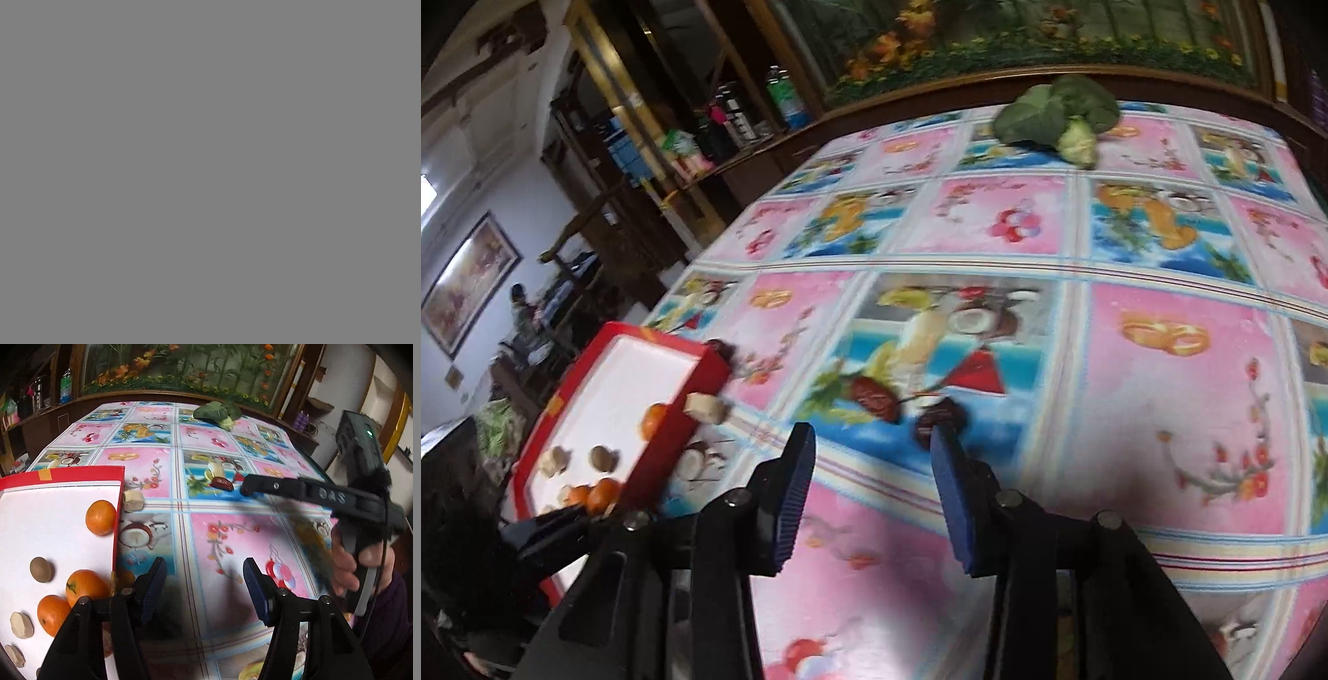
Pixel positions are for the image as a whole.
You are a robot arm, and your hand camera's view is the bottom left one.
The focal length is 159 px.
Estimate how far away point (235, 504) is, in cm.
20.7
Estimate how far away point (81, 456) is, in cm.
19.8
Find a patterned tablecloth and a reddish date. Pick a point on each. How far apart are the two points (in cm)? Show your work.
Patterned tablecloth: pixel (219, 540), depth ≈ 16.4 cm
Reddish date: pixel (223, 485), depth ≈ 21.3 cm
Offset across the image ≈ 6.9 cm
Depth offset = 21.3 - 16.4 = 4.9 cm
Total distance = √(offset across the image² + depth offset²) = √(6.9² + 4.9²) = 8.5 cm
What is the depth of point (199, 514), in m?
0.181
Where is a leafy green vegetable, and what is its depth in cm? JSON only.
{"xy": [217, 412], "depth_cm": 38.1}
